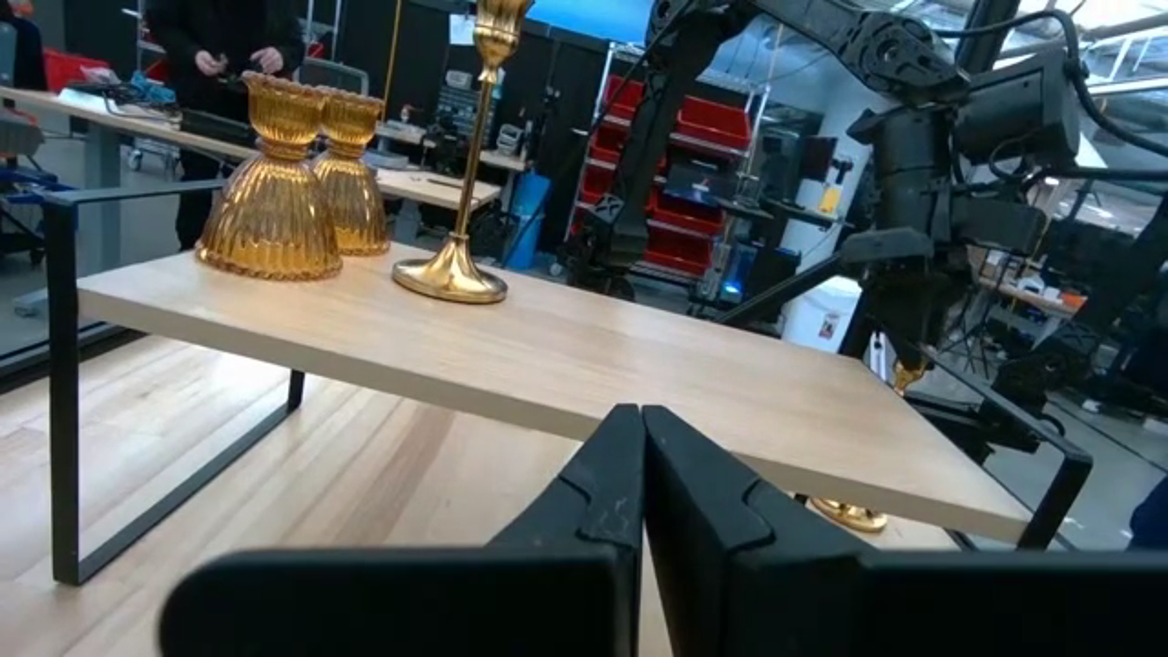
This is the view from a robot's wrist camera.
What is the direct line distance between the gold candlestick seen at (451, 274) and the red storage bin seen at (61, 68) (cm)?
Approximately 291.3 centimeters
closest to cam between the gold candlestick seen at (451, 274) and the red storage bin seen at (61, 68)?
The gold candlestick
